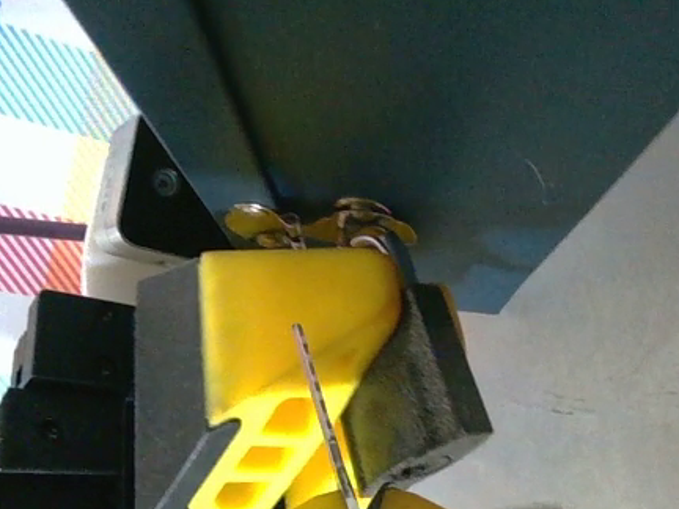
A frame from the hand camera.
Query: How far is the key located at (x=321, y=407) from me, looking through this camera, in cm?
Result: The distance from the camera to the key located at (x=321, y=407) comes out to 9.9 cm.
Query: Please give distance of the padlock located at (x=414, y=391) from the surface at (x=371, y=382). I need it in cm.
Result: The actual distance between the padlock located at (x=414, y=391) and the surface at (x=371, y=382) is close to 1.0 cm.
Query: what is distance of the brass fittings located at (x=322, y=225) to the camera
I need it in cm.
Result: Looking through the camera, the brass fittings located at (x=322, y=225) are about 13.6 cm away.
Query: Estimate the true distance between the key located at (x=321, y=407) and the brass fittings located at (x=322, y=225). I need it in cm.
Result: In the real scene, the key located at (x=321, y=407) and the brass fittings located at (x=322, y=225) are separated by 4.8 cm, point to point.
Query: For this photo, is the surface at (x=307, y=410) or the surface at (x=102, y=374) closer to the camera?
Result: When the surface at (x=307, y=410) and the surface at (x=102, y=374) are compared by distance to the camera, the closer is the surface at (x=307, y=410).
